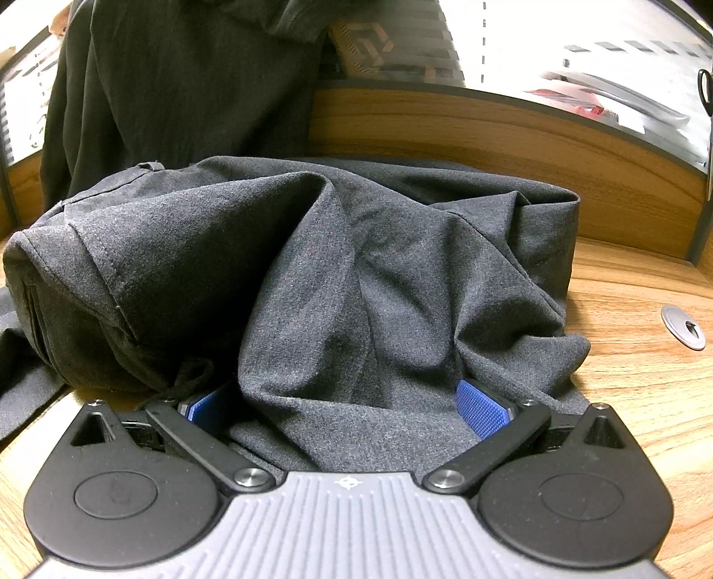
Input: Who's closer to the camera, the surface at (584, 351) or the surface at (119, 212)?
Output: surface at (119, 212)
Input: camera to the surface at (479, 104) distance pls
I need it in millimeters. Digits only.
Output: 237
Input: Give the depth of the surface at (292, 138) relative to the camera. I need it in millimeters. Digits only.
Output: 260
